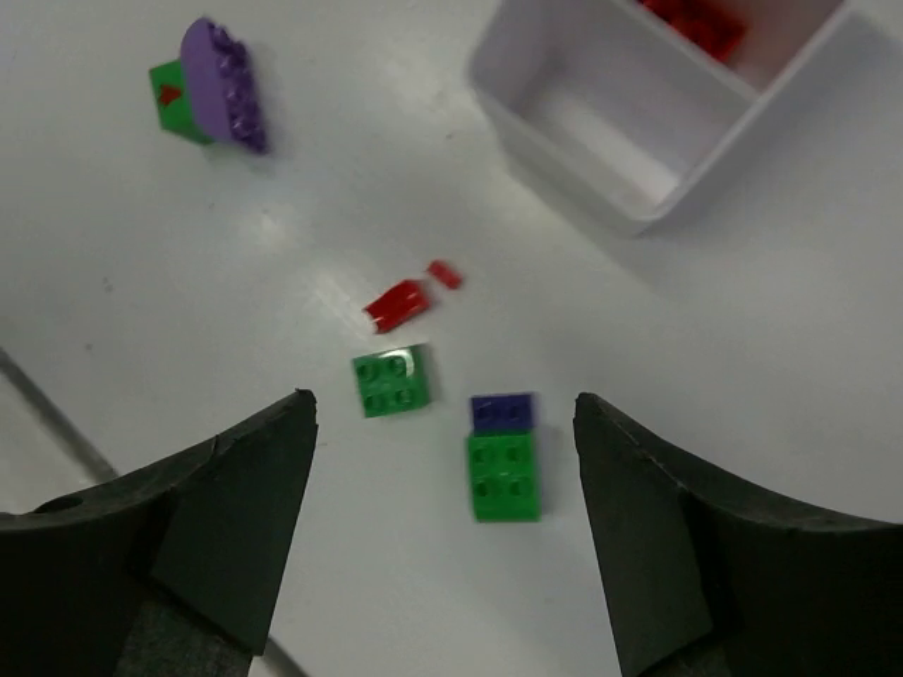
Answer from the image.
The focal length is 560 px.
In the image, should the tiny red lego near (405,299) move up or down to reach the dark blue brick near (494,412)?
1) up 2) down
2) down

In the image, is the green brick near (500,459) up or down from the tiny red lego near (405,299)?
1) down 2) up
1) down

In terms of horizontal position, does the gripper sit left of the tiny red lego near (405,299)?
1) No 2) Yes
1) No

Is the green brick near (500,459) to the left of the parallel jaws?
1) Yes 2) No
2) No

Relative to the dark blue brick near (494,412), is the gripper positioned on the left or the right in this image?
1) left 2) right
1) left

